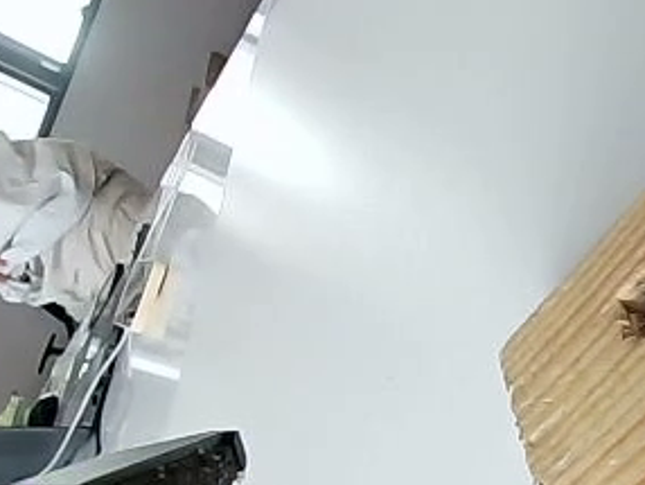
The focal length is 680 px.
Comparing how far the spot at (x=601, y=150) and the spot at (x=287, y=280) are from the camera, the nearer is the spot at (x=601, y=150).
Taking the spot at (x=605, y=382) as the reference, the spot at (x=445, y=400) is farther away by 7.4 centimetres.
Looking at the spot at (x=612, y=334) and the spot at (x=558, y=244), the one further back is the spot at (x=558, y=244).
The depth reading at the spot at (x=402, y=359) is 23.5 centimetres.
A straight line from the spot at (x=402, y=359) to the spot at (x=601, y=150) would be 9.6 centimetres long.
